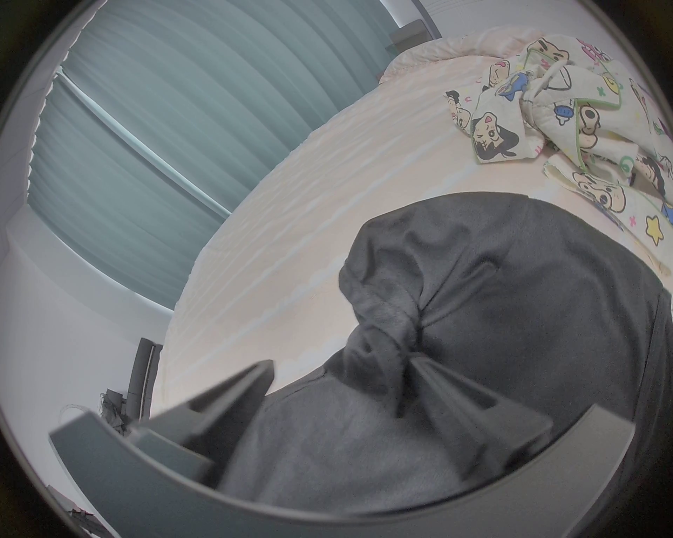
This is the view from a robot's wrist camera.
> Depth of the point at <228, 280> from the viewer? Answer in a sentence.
From the lens, the point at <228, 280> is about 37.2 cm away.
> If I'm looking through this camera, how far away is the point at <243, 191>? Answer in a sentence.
From where the picture was taken, the point at <243, 191> is about 116.2 cm away.
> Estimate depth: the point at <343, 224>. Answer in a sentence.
The z-distance from the camera to the point at <343, 224> is 21.0 cm.
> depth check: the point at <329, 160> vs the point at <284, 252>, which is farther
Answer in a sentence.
Of the point at <329, 160> and the point at <284, 252>, the one sitting further away is the point at <329, 160>.
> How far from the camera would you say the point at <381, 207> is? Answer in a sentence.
The camera is separated from the point at <381, 207> by 18.4 cm.
